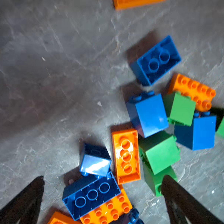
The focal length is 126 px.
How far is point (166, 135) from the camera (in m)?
0.155
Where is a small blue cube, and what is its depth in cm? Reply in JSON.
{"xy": [95, 161], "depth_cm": 13.6}
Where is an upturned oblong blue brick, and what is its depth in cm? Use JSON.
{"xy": [91, 195], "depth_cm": 15.5}
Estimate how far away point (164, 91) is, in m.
0.175
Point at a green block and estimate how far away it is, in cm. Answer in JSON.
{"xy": [154, 184], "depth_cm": 15.9}
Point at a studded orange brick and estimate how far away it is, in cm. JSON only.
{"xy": [111, 210], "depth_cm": 16.0}
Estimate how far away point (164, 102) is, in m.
0.164
